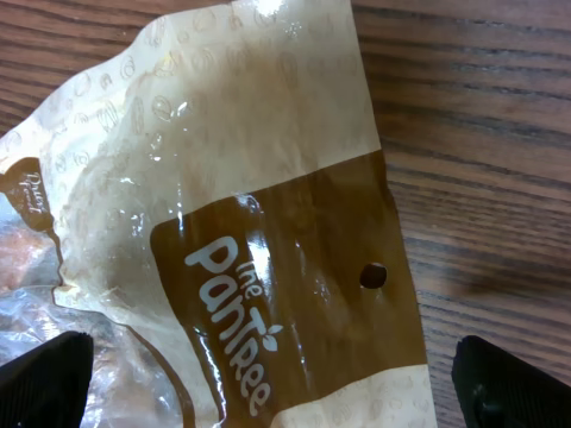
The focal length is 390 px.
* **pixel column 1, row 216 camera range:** 12.5 centimetres.
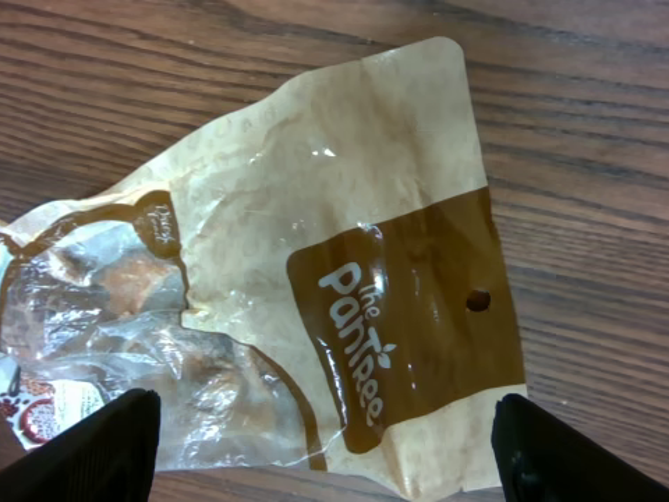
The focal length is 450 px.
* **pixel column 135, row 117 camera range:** 15.9 centimetres.
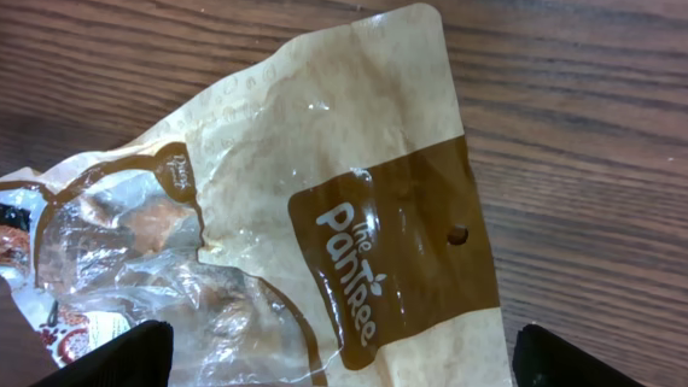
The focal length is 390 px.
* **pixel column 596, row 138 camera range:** 12.2 centimetres.
